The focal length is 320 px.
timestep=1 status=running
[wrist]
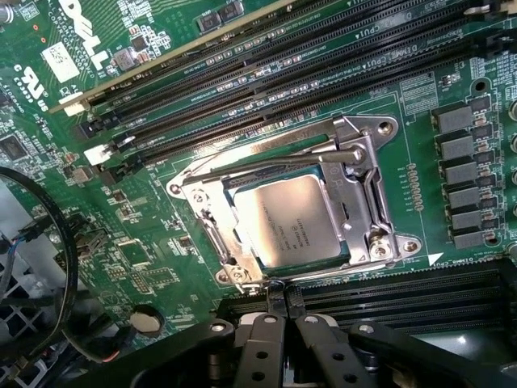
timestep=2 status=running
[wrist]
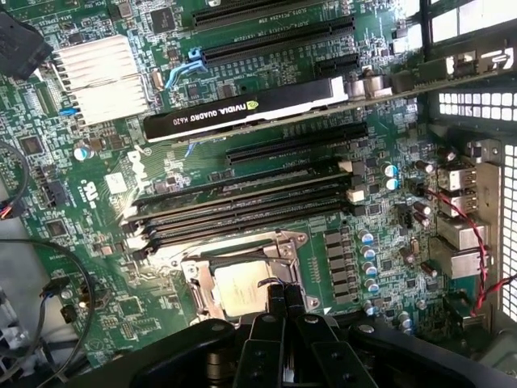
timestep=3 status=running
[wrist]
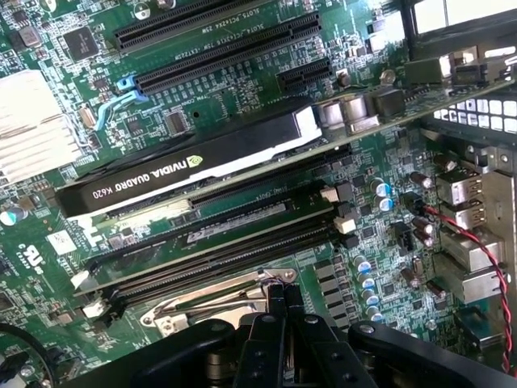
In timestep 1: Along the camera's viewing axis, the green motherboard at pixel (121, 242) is 0.175 metres out.
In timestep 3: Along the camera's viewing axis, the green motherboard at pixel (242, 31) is 0.149 metres out.
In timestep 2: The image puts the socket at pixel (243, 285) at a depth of 0.230 metres.
